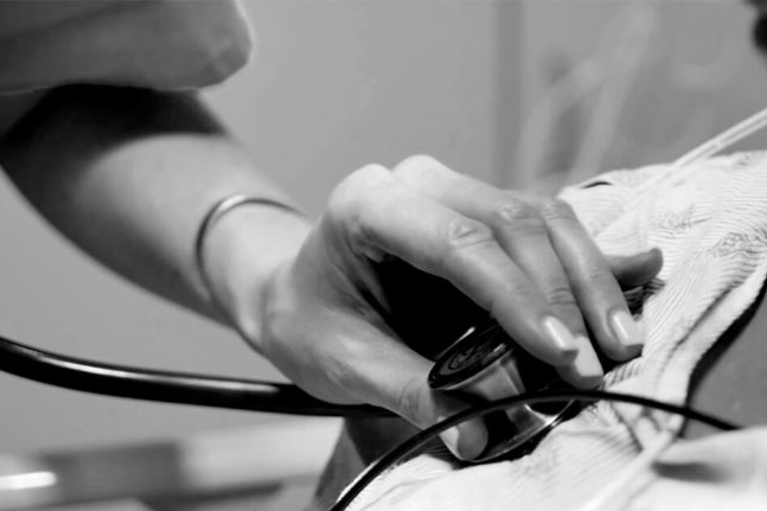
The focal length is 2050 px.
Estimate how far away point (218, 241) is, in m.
0.889
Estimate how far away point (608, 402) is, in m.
0.644
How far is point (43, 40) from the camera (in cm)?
90.4
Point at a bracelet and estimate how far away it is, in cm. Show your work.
Position in the image: (213, 219)
Opposite edges: (197, 274), (251, 196)
Span in pixels = √((251 − 197)² + (274 − 196)²) = 95 px
True span ≈ 4.2 cm
Depth = focal length × true span / span in pixels = 2050 × 4.2 / 95 = 90.6 cm
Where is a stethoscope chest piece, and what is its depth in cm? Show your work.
Position in the image: (498, 381)
Opposite edges: (458, 340), (544, 435)
Span in pixels = √((544 − 458)² + (435 − 340)²) = 128 px
True span ≈ 4.2 cm
Depth = focal length × true span / span in pixels = 2050 × 4.2 / 128 = 67.3 cm
